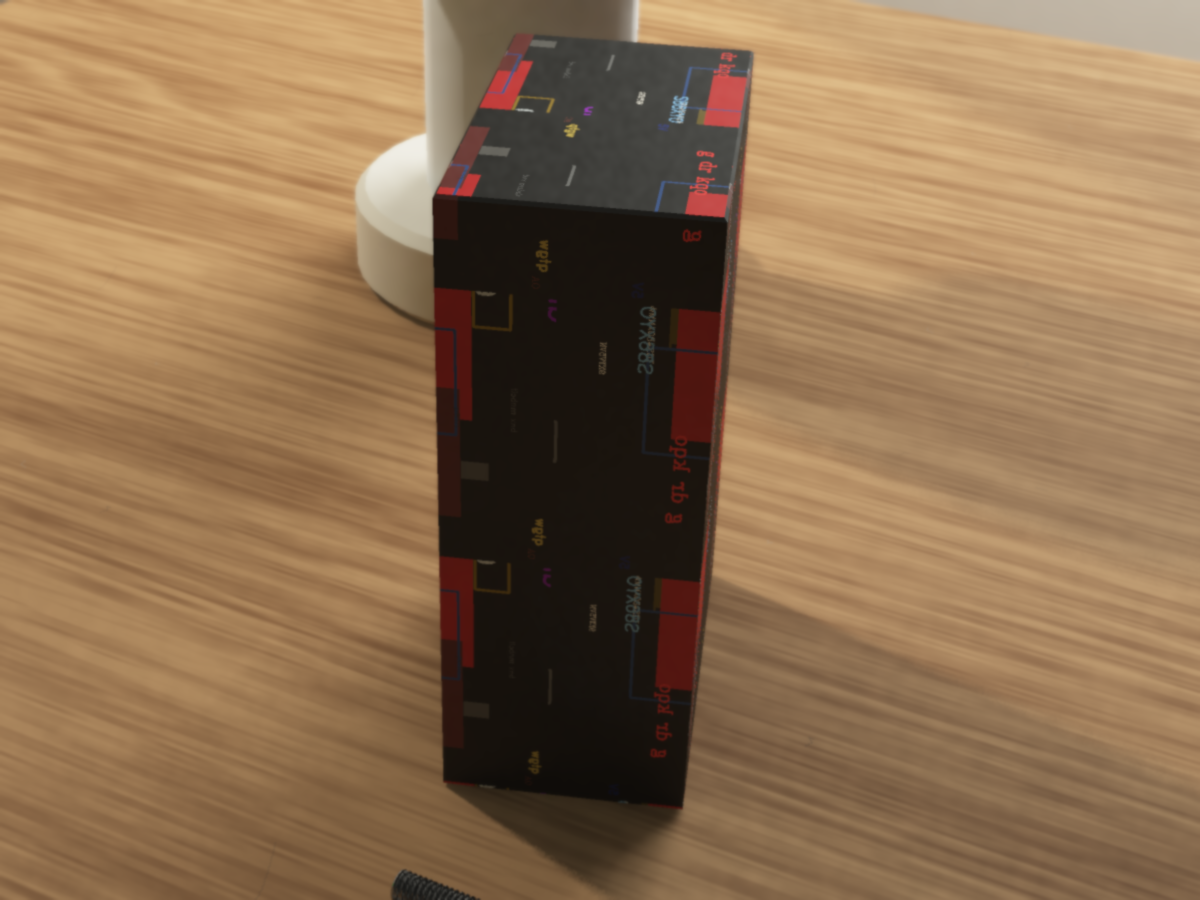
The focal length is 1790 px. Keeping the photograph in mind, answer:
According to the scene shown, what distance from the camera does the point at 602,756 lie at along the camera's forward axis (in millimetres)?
442

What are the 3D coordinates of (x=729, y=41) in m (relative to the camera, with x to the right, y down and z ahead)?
(0.068, -0.213, 0.935)

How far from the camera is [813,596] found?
0.53 m

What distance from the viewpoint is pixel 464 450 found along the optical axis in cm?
40.0

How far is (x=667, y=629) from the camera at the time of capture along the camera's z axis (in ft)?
1.38

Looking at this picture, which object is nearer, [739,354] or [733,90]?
[733,90]

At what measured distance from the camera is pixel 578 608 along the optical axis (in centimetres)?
41.9

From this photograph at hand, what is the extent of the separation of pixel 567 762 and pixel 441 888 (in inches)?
1.98

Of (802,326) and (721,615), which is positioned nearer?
(721,615)

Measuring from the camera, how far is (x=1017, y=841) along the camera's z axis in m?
0.44

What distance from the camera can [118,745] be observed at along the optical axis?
0.46 meters

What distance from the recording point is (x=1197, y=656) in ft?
1.67

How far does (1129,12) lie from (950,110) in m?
1.62

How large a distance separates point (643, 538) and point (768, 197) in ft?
1.28

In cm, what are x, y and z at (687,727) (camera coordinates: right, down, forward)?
(2.1, 6.7, 43.4)

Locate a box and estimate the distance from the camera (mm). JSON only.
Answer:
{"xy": [584, 410], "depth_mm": 391}

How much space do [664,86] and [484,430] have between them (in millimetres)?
96

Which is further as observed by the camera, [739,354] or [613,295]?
[739,354]
